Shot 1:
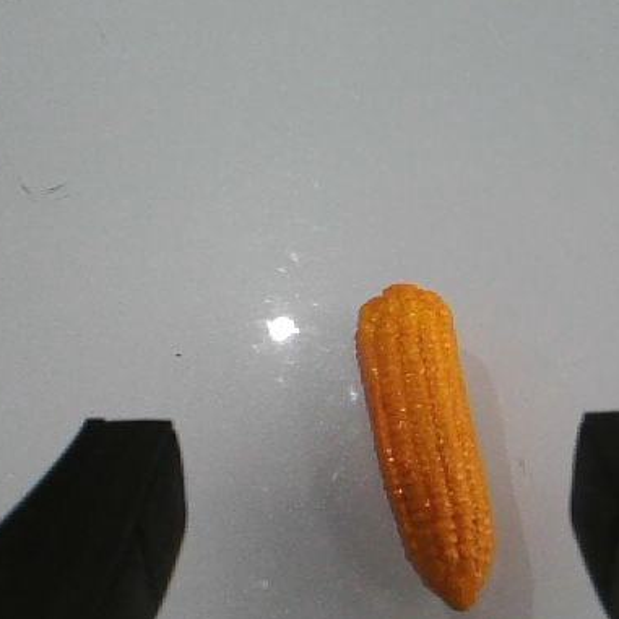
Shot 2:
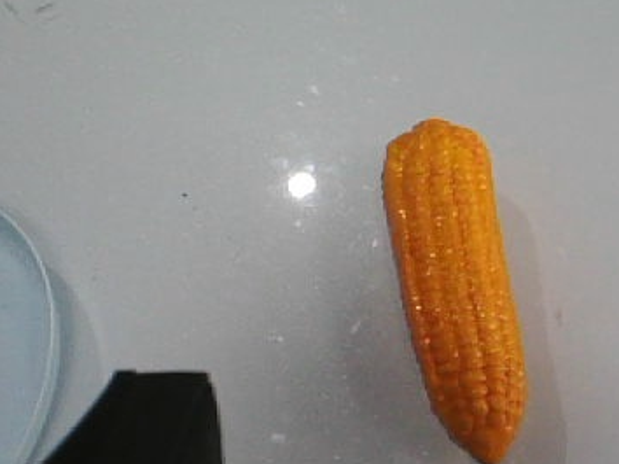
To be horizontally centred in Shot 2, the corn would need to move left.
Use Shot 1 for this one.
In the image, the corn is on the right.
